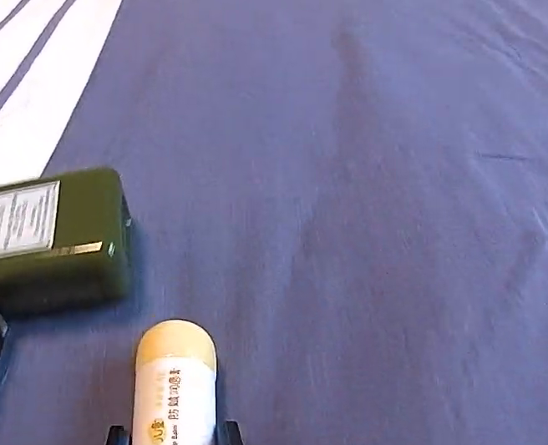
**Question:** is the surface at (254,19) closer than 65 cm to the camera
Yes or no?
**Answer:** yes

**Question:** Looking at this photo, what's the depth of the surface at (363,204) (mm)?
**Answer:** about 182 mm

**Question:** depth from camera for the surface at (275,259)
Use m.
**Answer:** about 0.162 m

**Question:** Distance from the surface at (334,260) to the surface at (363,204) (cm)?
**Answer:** about 3.0 cm

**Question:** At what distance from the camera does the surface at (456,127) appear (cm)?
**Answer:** about 22.6 cm

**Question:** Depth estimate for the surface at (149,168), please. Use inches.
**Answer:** about 7.8 in

